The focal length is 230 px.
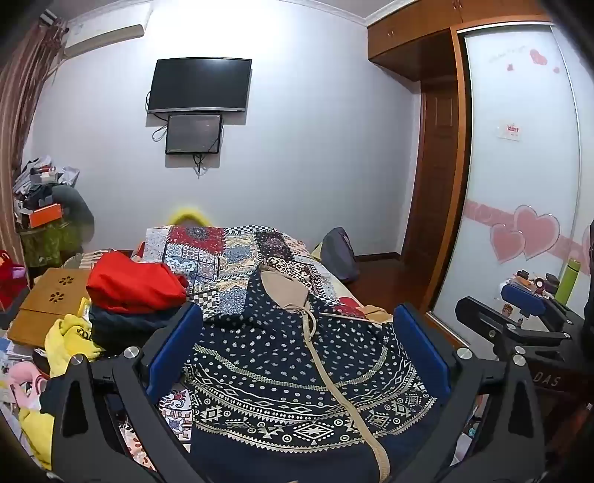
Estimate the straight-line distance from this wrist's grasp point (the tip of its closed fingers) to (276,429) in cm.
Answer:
22.6

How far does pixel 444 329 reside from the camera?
1.12 meters

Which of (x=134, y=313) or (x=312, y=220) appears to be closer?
(x=134, y=313)

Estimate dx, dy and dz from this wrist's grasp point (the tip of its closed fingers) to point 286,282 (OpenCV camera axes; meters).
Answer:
(-0.031, 0.092, 0.550)

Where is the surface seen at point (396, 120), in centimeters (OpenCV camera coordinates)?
(98.9, -117.7, 187.7)

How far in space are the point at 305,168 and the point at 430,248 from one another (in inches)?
54.72

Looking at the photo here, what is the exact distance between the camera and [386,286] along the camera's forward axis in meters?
1.84

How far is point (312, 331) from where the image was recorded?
1.662ft

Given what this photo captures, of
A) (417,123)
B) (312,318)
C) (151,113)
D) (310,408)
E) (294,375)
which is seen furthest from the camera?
(417,123)

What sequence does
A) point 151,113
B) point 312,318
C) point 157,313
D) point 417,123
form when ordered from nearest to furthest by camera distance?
point 157,313 < point 312,318 < point 151,113 < point 417,123

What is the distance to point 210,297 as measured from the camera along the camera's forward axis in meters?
0.61

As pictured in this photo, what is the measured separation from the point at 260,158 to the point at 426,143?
162.5 cm

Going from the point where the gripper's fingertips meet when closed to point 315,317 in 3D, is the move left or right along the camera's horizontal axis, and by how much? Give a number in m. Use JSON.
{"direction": "right", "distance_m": 0.048}

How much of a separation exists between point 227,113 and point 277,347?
1563 mm

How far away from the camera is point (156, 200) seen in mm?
1448

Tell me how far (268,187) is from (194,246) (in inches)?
39.09

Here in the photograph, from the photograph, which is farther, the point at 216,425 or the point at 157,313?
the point at 157,313

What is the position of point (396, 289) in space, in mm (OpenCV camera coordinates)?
(861, 423, 1799)

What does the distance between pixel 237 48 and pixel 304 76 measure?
1.910 feet

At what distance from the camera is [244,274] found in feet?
2.58

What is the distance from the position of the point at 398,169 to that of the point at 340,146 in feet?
2.39

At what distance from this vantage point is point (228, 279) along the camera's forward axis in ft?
2.50

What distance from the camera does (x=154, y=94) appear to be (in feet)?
3.66

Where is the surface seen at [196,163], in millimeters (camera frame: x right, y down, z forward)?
(-720, -551, 1471)

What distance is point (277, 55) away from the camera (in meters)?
1.34

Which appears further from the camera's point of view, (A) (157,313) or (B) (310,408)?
(A) (157,313)

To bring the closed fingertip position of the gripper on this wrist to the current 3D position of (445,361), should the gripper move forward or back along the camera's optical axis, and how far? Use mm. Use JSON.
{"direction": "back", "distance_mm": 63}
